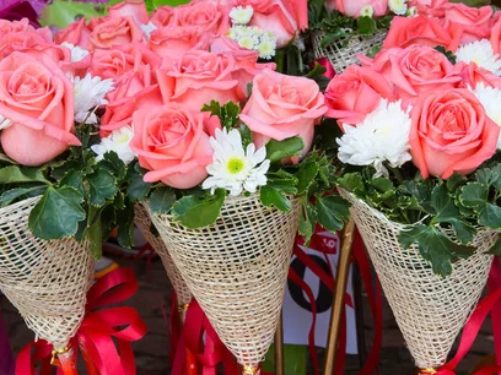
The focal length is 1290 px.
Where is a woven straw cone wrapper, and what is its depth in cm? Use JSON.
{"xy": [421, 287], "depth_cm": 90.7}
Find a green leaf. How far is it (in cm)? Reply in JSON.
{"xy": [434, 246], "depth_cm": 82.1}
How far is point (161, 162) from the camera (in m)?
0.814
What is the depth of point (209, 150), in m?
0.823
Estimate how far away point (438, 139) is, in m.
0.819
